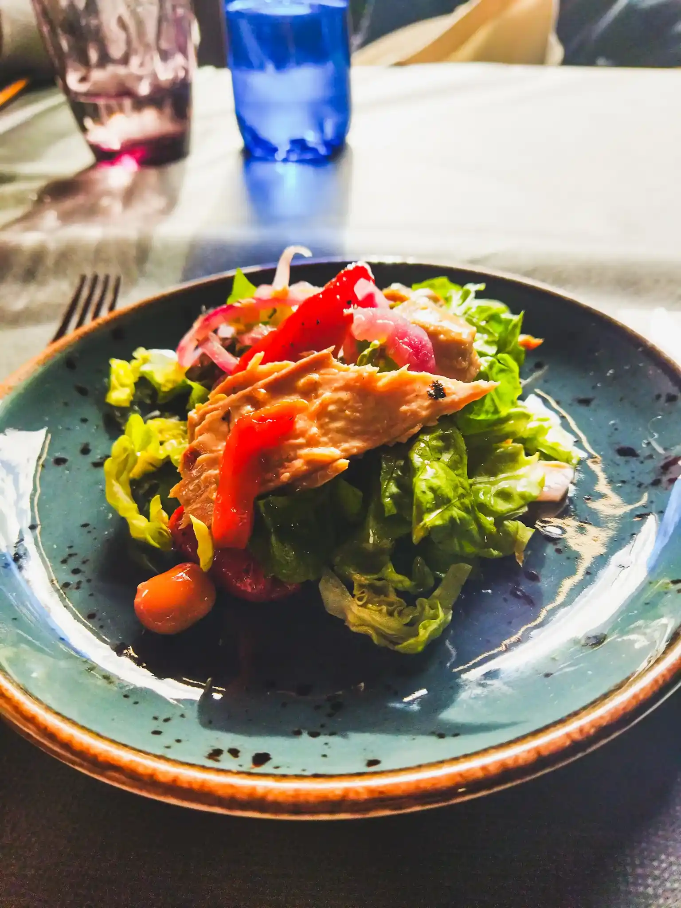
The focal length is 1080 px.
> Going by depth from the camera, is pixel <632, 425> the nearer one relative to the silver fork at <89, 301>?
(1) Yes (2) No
1
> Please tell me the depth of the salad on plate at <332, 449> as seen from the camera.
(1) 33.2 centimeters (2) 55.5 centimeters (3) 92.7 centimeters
1
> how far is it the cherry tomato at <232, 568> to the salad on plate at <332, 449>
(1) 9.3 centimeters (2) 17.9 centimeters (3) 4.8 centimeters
3
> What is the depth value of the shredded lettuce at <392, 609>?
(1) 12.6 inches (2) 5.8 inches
1
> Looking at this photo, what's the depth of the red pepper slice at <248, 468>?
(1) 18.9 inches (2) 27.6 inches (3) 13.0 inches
3
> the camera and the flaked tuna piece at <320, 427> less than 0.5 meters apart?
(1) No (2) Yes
2
